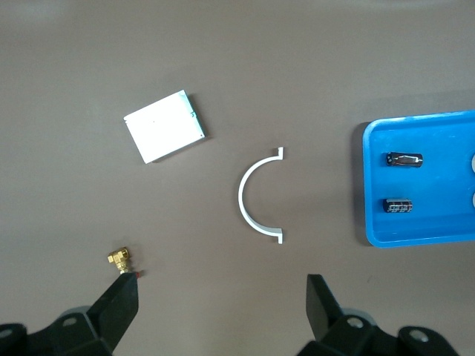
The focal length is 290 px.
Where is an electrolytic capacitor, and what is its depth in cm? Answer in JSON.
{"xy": [395, 159], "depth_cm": 57.0}
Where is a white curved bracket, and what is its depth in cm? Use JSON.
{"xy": [272, 231], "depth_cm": 59.9}
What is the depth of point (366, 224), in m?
0.584
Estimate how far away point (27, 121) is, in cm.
59.3
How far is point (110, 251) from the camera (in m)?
0.629
